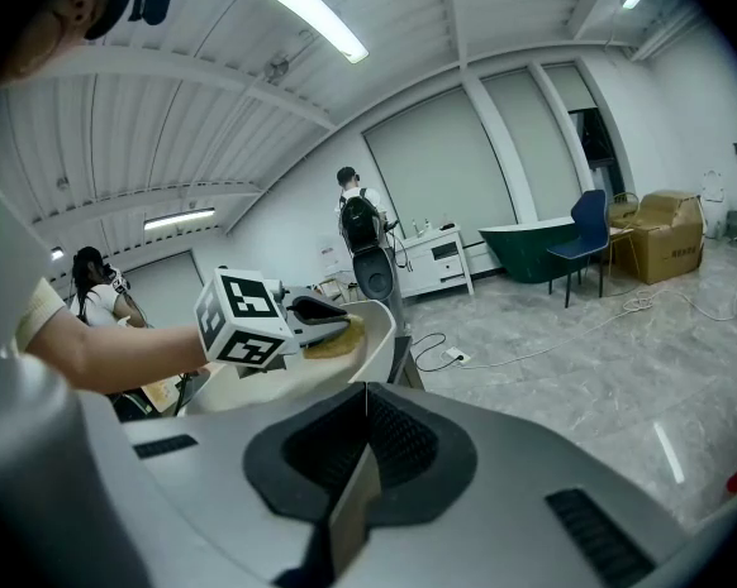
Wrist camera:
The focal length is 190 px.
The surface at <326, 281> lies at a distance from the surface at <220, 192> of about two hundred twenty-three centimetres.
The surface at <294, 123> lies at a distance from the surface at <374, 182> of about one hundred thirty-six centimetres.
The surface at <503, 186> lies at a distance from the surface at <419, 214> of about one hundred sixteen centimetres.
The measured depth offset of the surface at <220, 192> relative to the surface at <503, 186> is forty-three centimetres.
